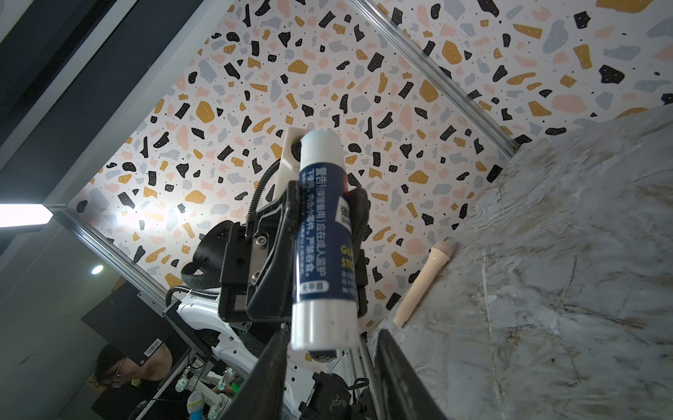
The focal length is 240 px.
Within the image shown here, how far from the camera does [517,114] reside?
2.131 ft

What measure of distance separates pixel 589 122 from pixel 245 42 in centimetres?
94.2

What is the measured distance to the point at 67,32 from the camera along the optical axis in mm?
1435

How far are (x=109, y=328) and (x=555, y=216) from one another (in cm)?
121.0

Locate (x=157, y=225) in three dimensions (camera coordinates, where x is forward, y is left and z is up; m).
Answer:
(0.743, 0.548, -0.052)

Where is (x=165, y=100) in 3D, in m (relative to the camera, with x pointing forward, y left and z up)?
(0.754, 0.528, 0.319)

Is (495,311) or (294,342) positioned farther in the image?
(495,311)

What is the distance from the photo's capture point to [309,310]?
0.088m

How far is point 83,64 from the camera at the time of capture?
1516mm

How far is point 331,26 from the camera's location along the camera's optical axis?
2.449ft

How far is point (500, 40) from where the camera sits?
1.767 feet

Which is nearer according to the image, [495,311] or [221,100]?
[495,311]

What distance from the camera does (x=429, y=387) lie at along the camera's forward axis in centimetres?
41.6

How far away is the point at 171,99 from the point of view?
0.754m

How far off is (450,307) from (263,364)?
0.528m

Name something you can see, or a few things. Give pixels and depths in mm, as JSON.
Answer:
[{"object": "blue-labelled white glue stick", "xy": [325, 254], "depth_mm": 93}]

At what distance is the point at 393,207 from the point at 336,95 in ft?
1.255

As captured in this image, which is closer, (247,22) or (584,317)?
(584,317)
